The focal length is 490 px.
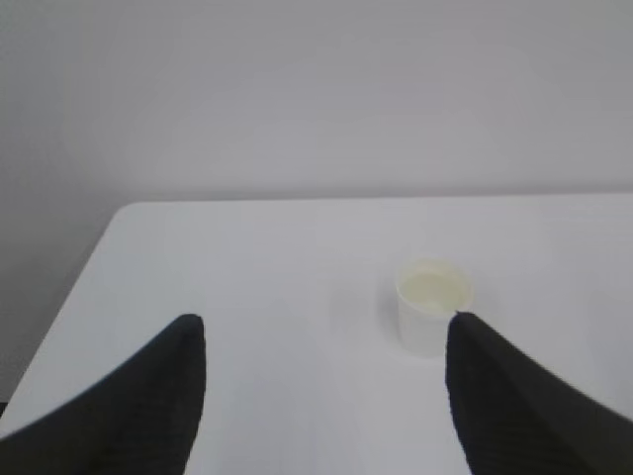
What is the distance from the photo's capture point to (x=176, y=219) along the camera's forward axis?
0.702 metres

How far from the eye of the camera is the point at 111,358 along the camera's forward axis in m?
0.529

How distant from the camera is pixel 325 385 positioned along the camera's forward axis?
19.32 inches

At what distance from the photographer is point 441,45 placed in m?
0.566

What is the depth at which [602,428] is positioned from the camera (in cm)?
7.2

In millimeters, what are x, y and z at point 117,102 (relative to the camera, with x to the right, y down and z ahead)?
(-262, -156, 643)

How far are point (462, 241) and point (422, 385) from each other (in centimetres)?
22.2

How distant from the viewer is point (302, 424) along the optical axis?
1.515ft

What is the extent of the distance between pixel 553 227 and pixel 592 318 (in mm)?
149

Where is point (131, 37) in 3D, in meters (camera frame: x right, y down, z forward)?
(-0.220, -0.218, 0.580)

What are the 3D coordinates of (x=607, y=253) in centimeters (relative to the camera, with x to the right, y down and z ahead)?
(36.3, 4.0, 61.2)

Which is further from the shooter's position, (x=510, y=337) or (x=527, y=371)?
(x=510, y=337)

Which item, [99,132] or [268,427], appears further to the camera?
[99,132]

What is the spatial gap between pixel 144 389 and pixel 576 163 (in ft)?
2.318

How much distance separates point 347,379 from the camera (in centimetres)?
49.5

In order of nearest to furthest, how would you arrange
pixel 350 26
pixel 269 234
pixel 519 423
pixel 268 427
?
pixel 519 423 → pixel 268 427 → pixel 350 26 → pixel 269 234

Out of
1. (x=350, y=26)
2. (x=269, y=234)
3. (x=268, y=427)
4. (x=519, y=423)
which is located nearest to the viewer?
(x=519, y=423)

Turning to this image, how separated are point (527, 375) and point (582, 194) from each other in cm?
70.3

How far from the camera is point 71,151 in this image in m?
0.702

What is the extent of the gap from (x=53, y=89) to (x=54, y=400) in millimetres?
385

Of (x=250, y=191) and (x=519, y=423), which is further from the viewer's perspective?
(x=250, y=191)

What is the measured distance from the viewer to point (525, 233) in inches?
25.45

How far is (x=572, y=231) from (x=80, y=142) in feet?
2.233
